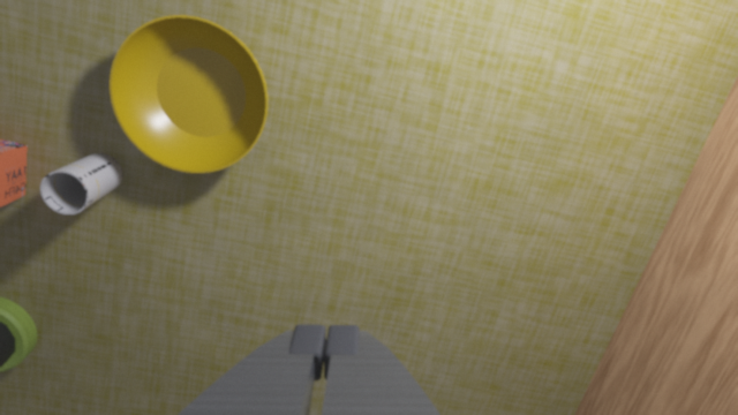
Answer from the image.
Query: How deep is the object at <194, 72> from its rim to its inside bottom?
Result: 3.7 cm
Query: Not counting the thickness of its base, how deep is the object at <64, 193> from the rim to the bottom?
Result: 6.4 cm
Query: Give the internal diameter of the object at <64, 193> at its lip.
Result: 3.8 cm
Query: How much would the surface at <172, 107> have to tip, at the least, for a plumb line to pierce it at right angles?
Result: 0°
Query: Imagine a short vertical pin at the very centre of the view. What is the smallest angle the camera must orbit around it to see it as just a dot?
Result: 20°
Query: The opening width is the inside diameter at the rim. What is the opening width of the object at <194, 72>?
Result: 13.5 cm
